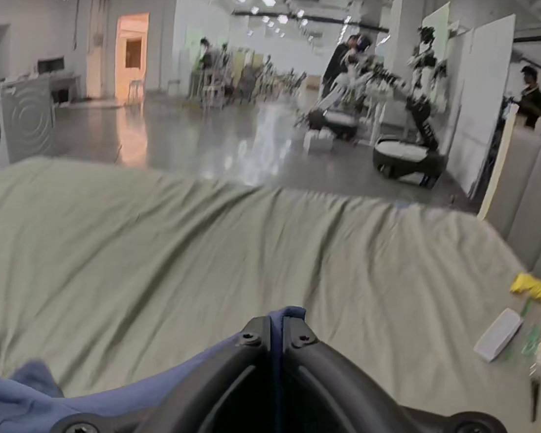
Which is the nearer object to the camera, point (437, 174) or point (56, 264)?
point (56, 264)

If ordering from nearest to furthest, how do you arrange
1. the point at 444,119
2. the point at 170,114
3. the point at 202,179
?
the point at 202,179 → the point at 444,119 → the point at 170,114

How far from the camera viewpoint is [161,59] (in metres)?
5.797

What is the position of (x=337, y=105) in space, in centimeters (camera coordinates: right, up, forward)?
(100.5, 166.5, 389.6)

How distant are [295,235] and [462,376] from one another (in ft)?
1.515

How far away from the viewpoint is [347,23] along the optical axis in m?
5.465

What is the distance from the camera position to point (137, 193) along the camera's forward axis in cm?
76.5

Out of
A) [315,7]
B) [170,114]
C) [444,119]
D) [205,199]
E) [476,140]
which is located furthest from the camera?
[315,7]

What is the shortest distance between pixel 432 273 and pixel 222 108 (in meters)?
5.491

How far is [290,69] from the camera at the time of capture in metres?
6.139

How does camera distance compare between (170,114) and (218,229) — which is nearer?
(218,229)

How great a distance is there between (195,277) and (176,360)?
17.6 cm

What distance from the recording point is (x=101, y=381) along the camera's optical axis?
28.8 centimetres

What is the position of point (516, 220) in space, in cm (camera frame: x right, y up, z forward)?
(74.3, -2.2, 62.4)

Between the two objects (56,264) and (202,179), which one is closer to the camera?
(56,264)

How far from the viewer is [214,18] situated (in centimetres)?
595.4

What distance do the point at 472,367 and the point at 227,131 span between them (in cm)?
389.3

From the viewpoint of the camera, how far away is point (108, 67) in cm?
581.5

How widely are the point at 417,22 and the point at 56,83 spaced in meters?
8.396

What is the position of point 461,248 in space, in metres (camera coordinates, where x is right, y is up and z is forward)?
(0.519, -0.094, 0.639)

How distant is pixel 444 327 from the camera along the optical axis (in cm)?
41.6

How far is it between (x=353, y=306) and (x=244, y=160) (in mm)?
2475

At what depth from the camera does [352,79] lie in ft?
10.941
